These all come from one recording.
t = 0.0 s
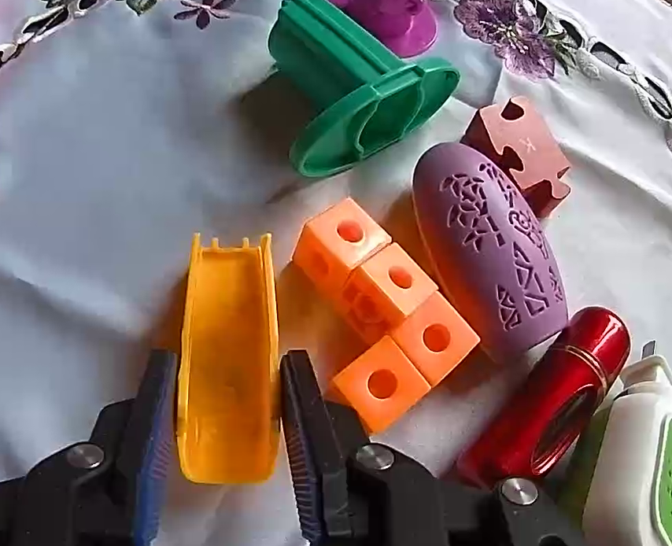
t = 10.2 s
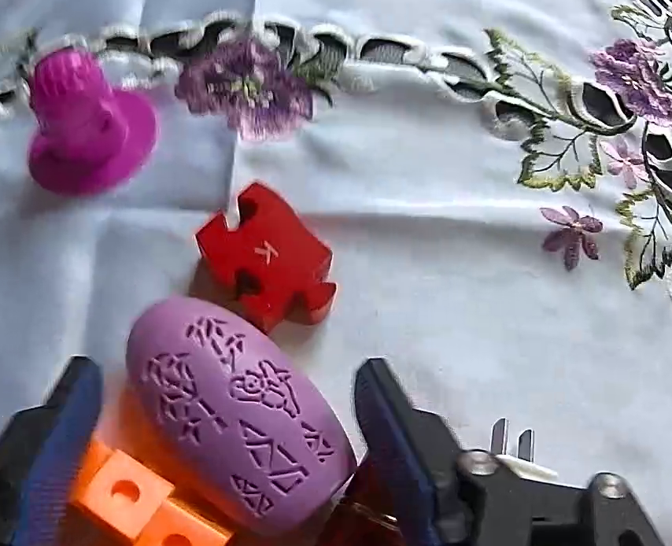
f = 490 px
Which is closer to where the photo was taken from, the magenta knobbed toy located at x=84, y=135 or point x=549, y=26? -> the magenta knobbed toy located at x=84, y=135
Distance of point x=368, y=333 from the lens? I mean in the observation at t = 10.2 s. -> 15.3 cm
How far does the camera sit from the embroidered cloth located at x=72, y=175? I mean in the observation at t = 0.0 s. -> 15.5 cm
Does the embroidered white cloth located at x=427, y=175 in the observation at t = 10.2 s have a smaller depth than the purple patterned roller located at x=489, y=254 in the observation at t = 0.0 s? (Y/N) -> N
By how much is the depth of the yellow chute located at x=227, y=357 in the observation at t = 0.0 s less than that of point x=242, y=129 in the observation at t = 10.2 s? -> 5.8 cm
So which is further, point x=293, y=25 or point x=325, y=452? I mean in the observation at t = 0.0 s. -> point x=293, y=25
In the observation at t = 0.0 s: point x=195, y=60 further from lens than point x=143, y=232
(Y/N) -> Y
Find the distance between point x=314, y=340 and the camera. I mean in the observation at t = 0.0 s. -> 14.7 cm
